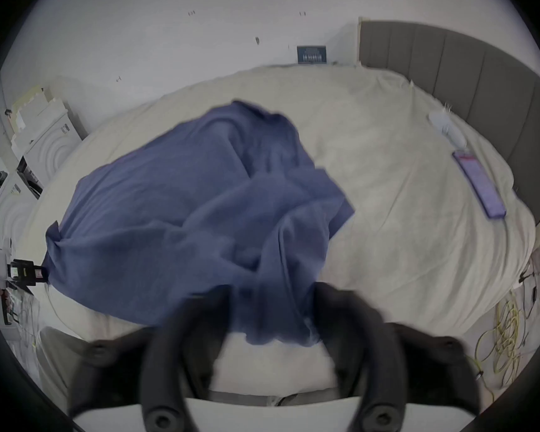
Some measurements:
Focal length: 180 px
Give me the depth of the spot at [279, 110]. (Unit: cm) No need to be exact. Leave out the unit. 34
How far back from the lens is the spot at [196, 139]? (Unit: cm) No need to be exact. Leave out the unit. 33
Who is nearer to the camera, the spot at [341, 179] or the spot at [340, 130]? spot at [341, 179]
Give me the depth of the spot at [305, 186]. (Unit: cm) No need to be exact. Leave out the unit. 23
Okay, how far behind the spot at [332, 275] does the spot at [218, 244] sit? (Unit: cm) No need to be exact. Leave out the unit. 4
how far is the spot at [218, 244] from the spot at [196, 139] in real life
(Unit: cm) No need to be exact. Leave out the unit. 25
